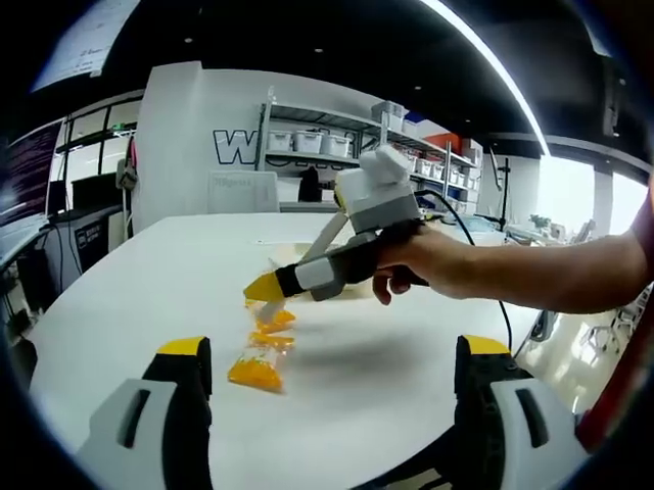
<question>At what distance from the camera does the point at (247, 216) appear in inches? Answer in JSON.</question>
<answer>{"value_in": 40.4}</answer>
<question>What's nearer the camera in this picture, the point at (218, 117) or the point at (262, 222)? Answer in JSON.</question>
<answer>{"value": "point at (262, 222)"}</answer>
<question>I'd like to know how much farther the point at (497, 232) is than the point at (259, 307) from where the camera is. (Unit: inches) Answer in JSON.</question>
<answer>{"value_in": 44.9}</answer>
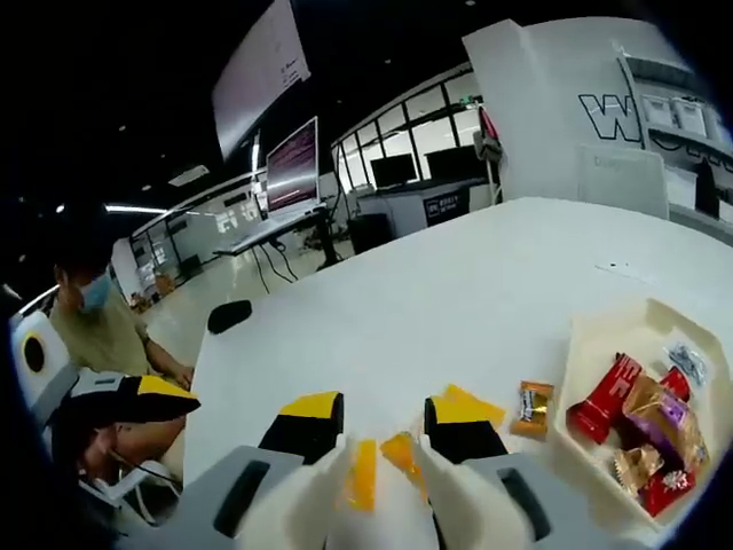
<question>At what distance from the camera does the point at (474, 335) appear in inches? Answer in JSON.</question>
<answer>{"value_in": 9.0}</answer>
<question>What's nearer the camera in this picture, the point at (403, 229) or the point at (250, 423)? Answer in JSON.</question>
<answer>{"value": "point at (250, 423)"}</answer>
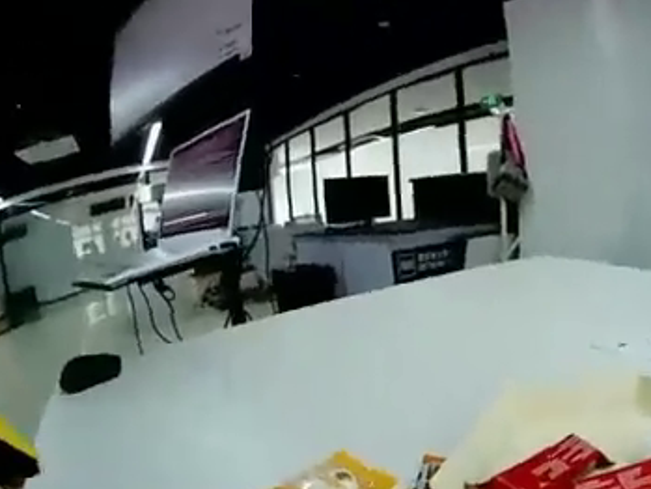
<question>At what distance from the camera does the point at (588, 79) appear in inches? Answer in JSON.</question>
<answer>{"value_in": 80.7}</answer>
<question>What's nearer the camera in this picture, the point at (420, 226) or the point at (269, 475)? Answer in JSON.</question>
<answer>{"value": "point at (269, 475)"}</answer>
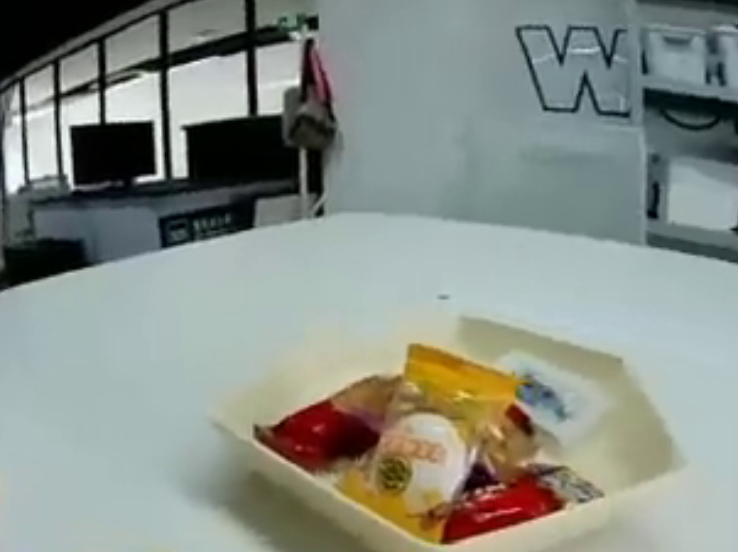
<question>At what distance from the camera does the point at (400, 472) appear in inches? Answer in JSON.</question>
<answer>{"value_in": 6.5}</answer>
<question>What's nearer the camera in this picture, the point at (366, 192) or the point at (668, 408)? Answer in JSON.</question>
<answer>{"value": "point at (668, 408)"}</answer>
